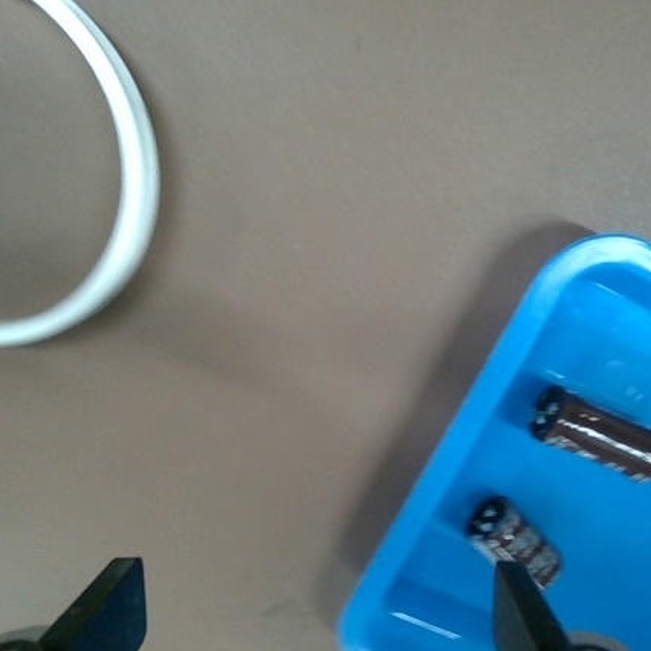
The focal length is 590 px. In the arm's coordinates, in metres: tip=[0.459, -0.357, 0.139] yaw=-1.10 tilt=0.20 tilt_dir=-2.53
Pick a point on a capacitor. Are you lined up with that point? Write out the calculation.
Capacitor: at (570, 424)
Spot straight below the gripper: (327, 406)
Error right in the image ≈ 0.115 m
Error up in the image ≈ 0.000 m
Image right, in the arm's axes = (cos(yaw), sin(yaw)) = (cos(-1.10), sin(-1.10)) = (0.454, -0.891)
Image up, in the arm's axes = (-sin(yaw), cos(yaw)) = (0.891, 0.454)
Move = error right × image right + error up × image up = 0.115 × (0.454, -0.891) + 0.000 × (0.891, 0.454) = (0.052, -0.102) m
Goal = tip + move = (0.459, -0.357) + (0.052, -0.102) = (0.511, -0.459) m
Length of the move = √(0.052² + (-0.102)²) = 0.114 m
Lined up (within 0.02 m)? 0.114 ≥ 0.02, so no
